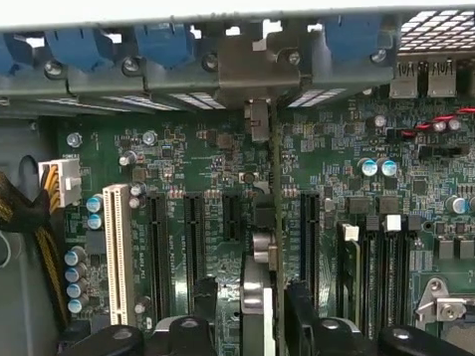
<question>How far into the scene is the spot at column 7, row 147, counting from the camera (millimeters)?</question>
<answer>180 mm</answer>
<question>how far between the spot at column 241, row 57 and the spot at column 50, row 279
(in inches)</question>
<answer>6.8 in</answer>
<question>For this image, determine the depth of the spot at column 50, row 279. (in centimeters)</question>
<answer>20.8 cm</answer>
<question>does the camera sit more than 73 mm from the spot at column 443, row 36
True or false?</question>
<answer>True</answer>
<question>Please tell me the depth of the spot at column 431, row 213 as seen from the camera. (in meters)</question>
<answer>0.206 m</answer>
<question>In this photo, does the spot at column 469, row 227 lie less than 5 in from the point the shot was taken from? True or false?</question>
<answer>False</answer>
